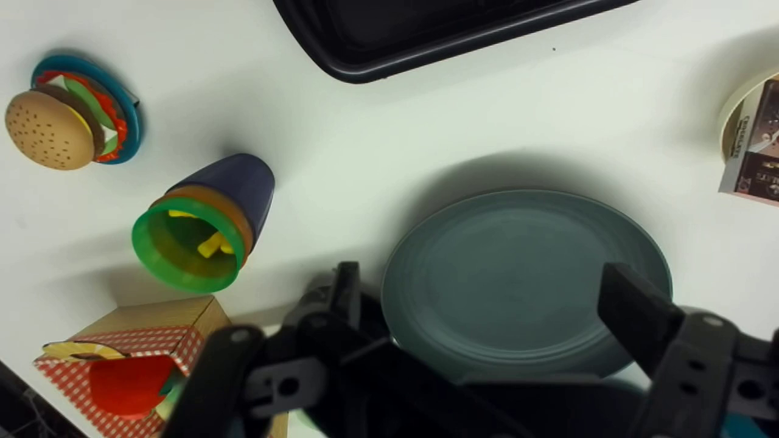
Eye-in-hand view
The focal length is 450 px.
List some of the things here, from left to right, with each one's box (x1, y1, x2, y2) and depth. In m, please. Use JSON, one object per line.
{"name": "toy hamburger", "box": [5, 55, 141, 170], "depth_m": 0.343}
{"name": "blue plate", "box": [31, 55, 142, 164], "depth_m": 0.362}
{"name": "red checkered cardboard box", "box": [34, 296, 229, 438], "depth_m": 0.448}
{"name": "green plastic cup", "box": [132, 198, 246, 293], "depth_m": 0.350}
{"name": "purple plastic cup", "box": [168, 153, 275, 251], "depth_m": 0.359}
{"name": "yellow plastic toy", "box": [169, 210, 234, 259], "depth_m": 0.363}
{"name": "black tray", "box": [274, 0, 637, 83], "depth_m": 0.324}
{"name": "blue plate", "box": [382, 190, 671, 380], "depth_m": 0.433}

